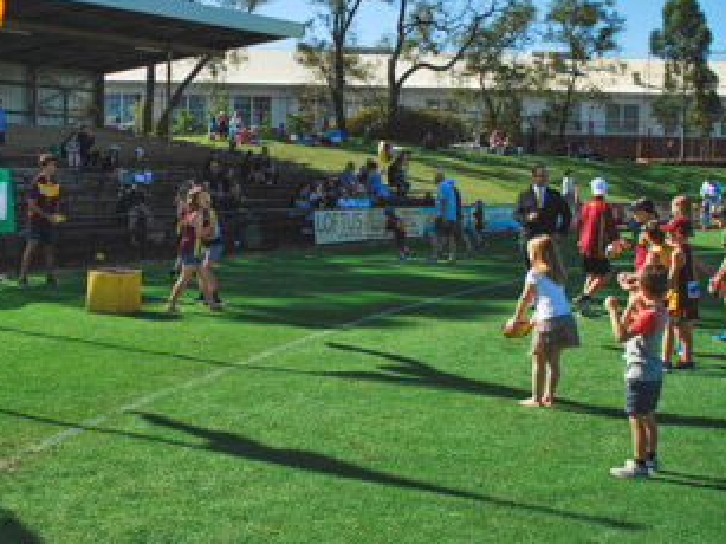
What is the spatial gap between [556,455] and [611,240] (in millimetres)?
6344

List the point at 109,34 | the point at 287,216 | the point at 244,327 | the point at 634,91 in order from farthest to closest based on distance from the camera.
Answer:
the point at 634,91
the point at 109,34
the point at 287,216
the point at 244,327

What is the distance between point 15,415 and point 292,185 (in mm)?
20057

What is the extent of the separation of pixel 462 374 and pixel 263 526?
442 cm

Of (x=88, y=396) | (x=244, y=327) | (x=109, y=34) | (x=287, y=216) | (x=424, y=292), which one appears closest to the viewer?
(x=88, y=396)

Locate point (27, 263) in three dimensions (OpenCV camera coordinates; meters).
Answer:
(-5.35, -0.12, 13.84)

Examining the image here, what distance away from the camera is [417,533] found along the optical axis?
5.12 m

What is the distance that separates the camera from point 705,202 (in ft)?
113

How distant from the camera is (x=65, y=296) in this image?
13.2 m

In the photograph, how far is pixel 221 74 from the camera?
2118 inches

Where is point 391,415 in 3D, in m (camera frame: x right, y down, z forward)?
(0.21, 1.16, 7.57)

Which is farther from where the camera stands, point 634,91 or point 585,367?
point 634,91

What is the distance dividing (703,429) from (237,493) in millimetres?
3974

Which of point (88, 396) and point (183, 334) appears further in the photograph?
point (183, 334)

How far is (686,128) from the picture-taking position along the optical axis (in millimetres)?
62052

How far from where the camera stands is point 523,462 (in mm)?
6482

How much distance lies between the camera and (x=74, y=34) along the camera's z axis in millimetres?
27094

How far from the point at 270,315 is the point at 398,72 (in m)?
48.6

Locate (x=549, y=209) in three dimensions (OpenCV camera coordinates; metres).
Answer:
(2.47, -0.86, 12.56)

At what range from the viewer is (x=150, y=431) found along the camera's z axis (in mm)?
6738

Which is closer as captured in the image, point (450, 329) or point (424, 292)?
point (450, 329)

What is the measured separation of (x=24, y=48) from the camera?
30.7 m

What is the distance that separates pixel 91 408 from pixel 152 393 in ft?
2.21
